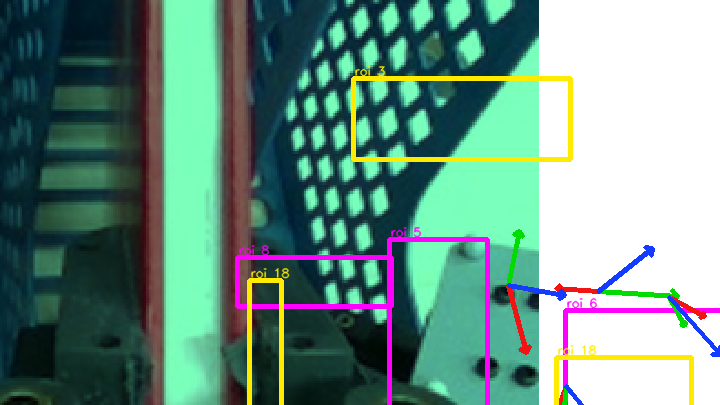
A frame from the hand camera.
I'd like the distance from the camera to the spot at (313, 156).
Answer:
The depth is 0.407 m.
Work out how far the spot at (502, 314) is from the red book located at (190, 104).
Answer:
Somewhere around 0.109 m.
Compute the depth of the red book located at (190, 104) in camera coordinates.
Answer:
Somewhere near 0.093 m.
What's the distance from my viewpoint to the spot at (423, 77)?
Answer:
0.332 m from the camera.
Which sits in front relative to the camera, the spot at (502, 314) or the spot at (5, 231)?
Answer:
The spot at (502, 314) is closer to the camera.
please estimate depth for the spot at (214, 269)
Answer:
Looks like 0.090 m.
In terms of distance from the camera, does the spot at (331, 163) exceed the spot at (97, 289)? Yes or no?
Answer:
yes
